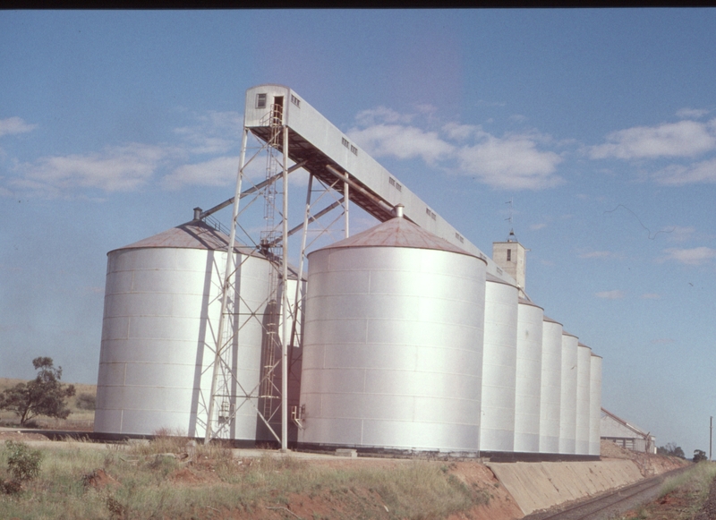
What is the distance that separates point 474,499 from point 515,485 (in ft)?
25.2

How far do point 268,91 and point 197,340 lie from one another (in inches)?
473

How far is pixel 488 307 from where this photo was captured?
4488cm

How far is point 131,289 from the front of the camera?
3822cm

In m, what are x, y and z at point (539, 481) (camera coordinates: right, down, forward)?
(9.59, 11.75, 42.34)

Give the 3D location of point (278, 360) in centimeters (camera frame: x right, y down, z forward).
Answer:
(-398, 503, 4016)

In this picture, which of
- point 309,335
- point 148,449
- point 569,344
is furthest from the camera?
point 569,344

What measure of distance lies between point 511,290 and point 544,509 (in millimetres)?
13018

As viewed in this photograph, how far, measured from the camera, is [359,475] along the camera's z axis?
88.0 feet

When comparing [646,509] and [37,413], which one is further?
[37,413]

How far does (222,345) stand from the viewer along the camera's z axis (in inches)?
1492

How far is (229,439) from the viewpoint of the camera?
123 feet

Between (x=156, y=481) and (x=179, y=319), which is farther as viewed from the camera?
(x=179, y=319)

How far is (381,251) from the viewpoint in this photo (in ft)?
116

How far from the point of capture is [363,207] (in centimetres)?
4516

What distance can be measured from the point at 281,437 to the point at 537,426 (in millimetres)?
19439

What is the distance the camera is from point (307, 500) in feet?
72.7

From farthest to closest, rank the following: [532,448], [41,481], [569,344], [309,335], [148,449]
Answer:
[569,344] → [532,448] → [309,335] → [148,449] → [41,481]

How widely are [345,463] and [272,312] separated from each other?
471 inches

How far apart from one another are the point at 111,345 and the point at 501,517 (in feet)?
64.2

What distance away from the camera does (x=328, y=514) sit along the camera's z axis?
2223 cm

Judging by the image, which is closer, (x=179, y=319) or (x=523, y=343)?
(x=179, y=319)

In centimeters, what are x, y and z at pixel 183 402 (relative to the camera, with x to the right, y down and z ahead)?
(-798, 653, 3669)
